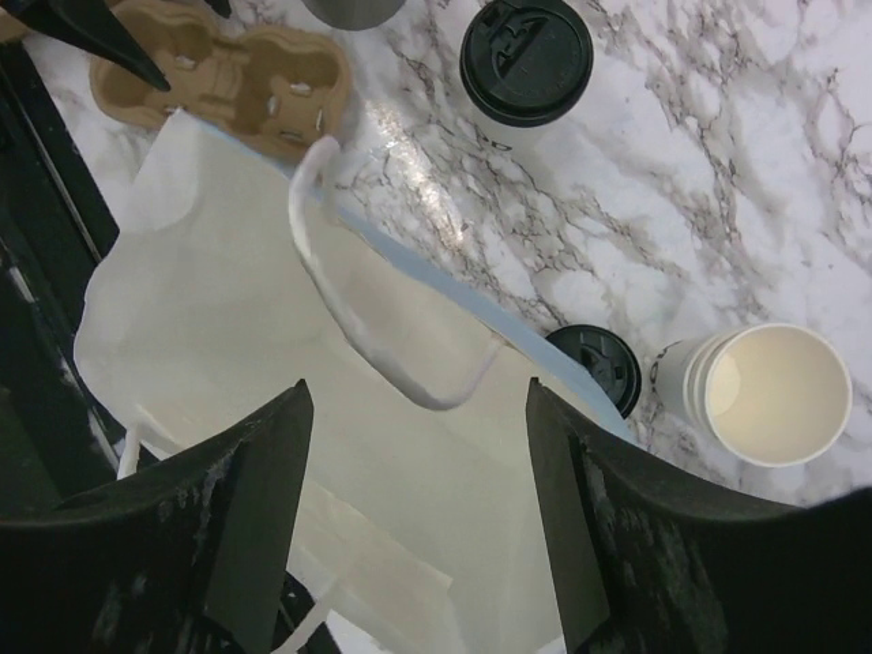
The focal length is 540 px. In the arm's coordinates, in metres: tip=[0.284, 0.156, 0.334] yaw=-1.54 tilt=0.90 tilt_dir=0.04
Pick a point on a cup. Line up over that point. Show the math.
Cup: at (765, 387)
Where the gripper would land: (436, 363)
Gap right in the picture ≈ 0.225 m
Gap up in the picture ≈ -0.017 m
Picture right, in the arm's axes = (cos(yaw), sin(yaw)) = (cos(-1.54), sin(-1.54)) = (0.031, -1.000)
Picture up, in the arm's axes = (-sin(yaw), cos(yaw)) = (1.000, 0.031)
Move = gap right · picture right + gap up · picture up = 0.225 · (0.031, -1.000) + (-0.017) · (1.000, 0.031) = (-0.010, -0.226) m
Goal = tip + move = (0.284, 0.156) + (-0.010, -0.226) = (0.274, -0.070) m
Length of the move = √((-0.010)² + (-0.226)²) = 0.226 m
Lined up to begin with (within 0.02 m)? 0.226 ≥ 0.02, so no
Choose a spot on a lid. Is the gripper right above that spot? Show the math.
Lid: at (527, 48)
Where the gripper would land: (436, 363)
Gap right in the picture ≈ 0.066 m
Gap up in the picture ≈ 0.211 m
Picture right, in the arm's axes = (cos(yaw), sin(yaw)) = (cos(-1.54), sin(-1.54)) = (0.031, -1.000)
Picture up, in the arm's axes = (-sin(yaw), cos(yaw)) = (1.000, 0.031)
Move = gap right · picture right + gap up · picture up = 0.066 · (0.031, -1.000) + 0.211 · (1.000, 0.031) = (0.213, -0.059) m
Goal = tip + move = (0.284, 0.156) + (0.213, -0.059) = (0.497, 0.097) m
Length of the move = √(0.213² + (-0.059)²) = 0.221 m
Lined up (within 0.02 m)? 0.221 ≥ 0.02, so no
